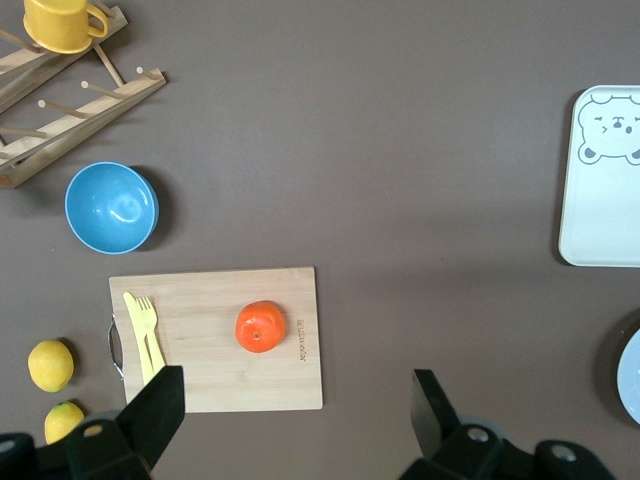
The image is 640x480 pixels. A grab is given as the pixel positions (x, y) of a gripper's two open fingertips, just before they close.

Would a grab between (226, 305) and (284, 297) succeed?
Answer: No

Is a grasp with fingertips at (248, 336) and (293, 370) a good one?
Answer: No

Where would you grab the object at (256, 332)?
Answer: [[235, 312], [287, 339]]

